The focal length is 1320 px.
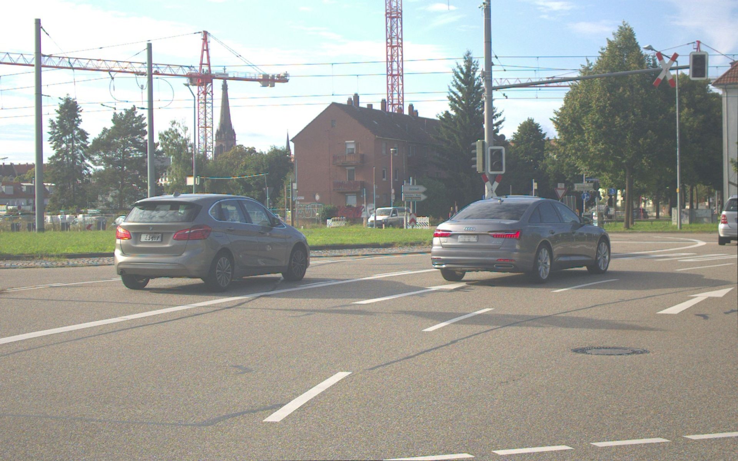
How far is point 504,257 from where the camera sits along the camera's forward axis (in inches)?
842

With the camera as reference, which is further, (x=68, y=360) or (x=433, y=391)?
(x=68, y=360)

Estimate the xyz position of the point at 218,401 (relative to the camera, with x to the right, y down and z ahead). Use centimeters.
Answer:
(-112, 131, 991)

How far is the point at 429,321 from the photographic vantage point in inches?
640

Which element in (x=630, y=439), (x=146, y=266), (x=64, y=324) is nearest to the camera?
(x=630, y=439)

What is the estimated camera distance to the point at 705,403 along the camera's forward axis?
9.93m

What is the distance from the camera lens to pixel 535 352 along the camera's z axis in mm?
13176

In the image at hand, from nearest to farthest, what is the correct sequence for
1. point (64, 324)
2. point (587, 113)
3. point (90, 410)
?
point (90, 410) → point (64, 324) → point (587, 113)

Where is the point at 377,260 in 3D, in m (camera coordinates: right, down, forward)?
(0.25, 0.76, 29.18)

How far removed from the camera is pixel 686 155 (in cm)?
7654

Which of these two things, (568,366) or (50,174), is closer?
(568,366)

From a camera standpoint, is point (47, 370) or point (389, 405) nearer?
point (389, 405)

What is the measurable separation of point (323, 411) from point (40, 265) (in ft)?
63.0

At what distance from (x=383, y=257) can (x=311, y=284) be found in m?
7.71

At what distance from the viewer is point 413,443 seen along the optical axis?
8.33m

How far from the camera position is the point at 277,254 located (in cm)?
2241

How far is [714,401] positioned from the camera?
32.9 feet

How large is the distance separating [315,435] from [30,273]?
683 inches

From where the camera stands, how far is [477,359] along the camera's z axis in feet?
41.2

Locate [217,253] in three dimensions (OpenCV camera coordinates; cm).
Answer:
(-232, 43, 2049)

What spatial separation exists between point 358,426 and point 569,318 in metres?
8.15

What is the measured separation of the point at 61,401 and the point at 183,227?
34.2 feet

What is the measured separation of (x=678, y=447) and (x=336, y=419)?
7.67 feet
